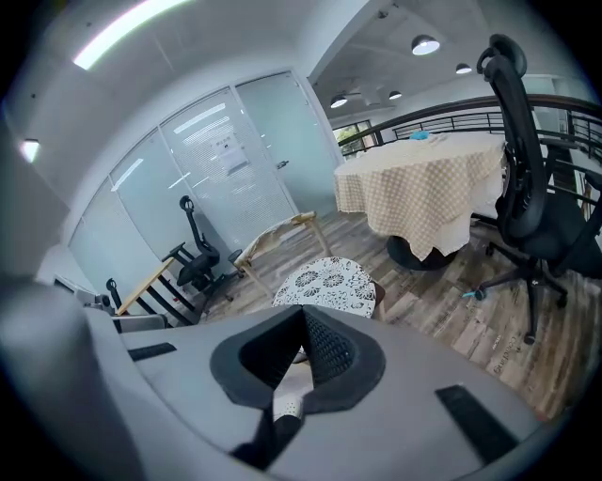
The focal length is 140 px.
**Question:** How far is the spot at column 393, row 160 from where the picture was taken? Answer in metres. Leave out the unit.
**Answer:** 0.45

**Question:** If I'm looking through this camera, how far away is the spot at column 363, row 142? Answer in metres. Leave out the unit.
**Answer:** 4.29

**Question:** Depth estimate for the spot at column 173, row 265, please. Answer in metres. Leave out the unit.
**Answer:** 1.67

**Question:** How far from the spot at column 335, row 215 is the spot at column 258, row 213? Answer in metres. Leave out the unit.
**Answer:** 1.14

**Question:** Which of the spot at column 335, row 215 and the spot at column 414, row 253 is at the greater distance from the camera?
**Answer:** spot at column 335, row 215

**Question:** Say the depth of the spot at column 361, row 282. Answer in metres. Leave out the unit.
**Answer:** 0.46

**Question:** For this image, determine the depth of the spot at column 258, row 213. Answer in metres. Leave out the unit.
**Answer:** 1.95

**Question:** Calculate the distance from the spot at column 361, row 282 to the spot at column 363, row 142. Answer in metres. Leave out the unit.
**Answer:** 5.64

